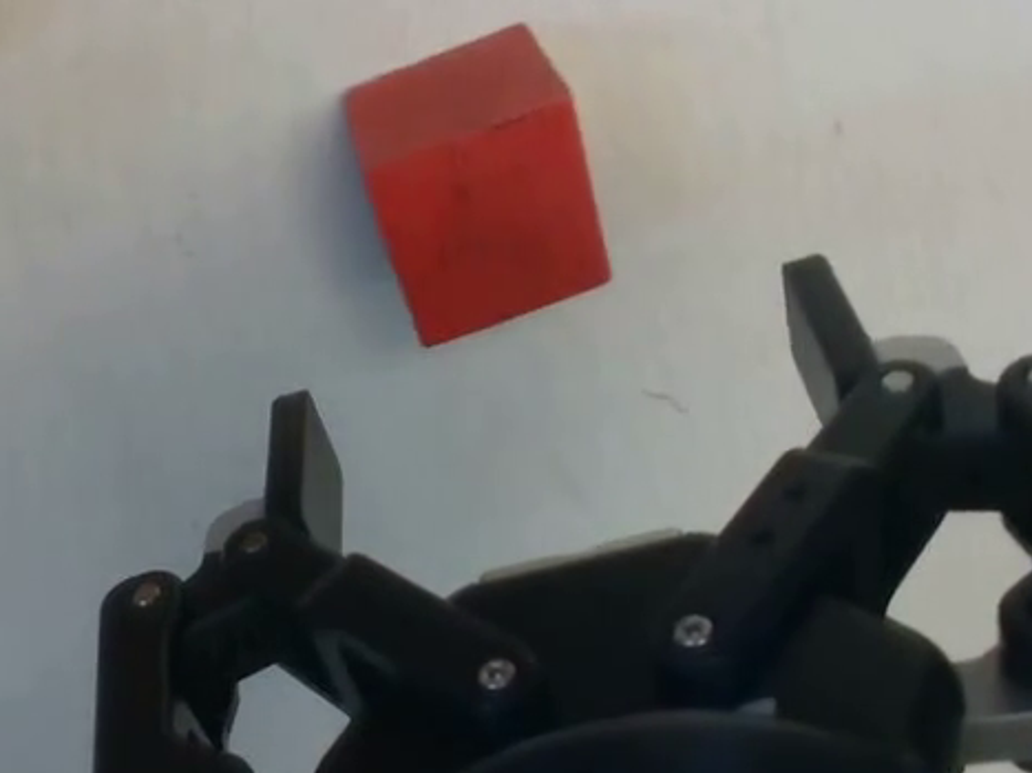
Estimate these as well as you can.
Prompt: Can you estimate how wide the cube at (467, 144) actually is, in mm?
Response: Around 48mm across.

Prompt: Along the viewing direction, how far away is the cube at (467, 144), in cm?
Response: About 29.5cm.

